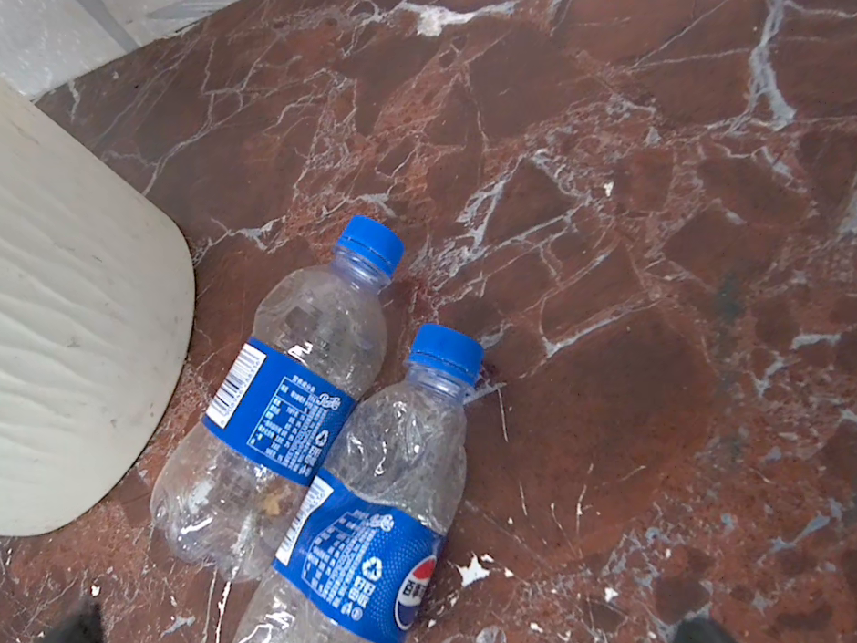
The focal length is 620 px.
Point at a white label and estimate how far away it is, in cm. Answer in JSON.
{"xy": [251, 358], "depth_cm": 26.6}
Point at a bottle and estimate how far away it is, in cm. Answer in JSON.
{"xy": [239, 468], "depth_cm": 25.1}
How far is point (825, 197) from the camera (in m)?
0.234
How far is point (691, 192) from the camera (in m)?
0.259
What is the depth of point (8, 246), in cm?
27.4
